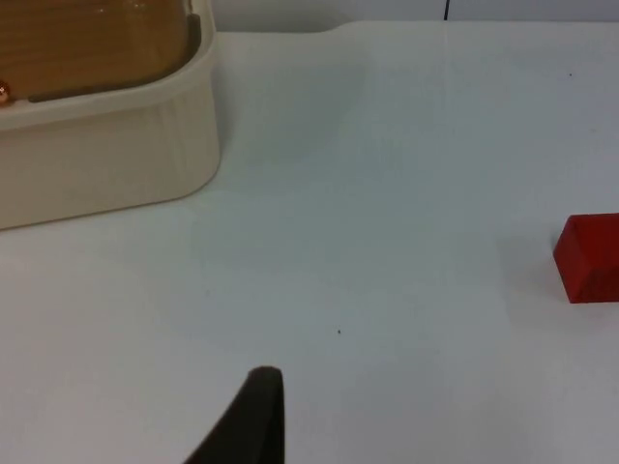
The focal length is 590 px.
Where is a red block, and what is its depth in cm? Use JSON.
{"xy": [590, 257], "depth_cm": 43.3}
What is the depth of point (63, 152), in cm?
46.4
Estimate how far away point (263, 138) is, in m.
0.60
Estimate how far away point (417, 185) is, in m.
0.55
